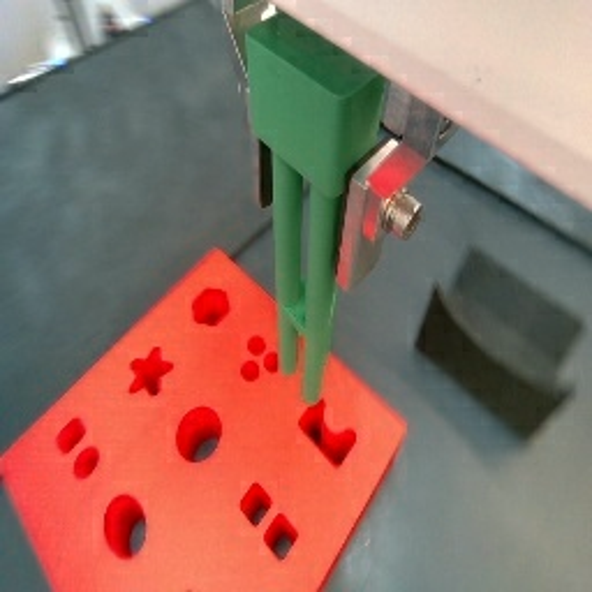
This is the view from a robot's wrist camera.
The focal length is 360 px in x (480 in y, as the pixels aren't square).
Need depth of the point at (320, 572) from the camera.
0.239 m
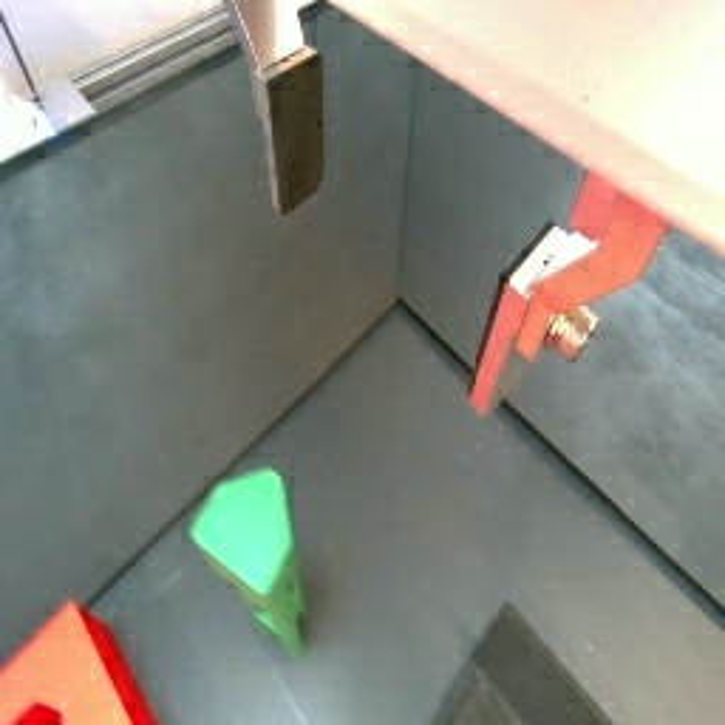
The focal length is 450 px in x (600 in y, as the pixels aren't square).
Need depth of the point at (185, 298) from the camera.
0.339 m
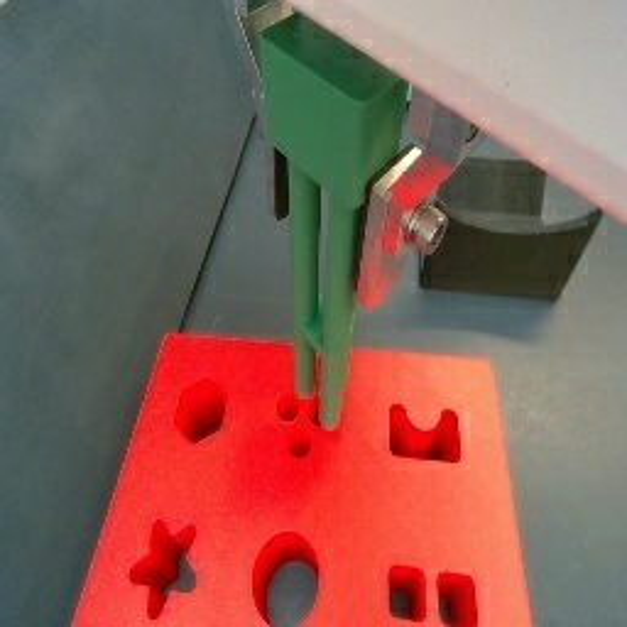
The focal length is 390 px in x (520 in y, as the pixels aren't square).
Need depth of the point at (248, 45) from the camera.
0.121 m
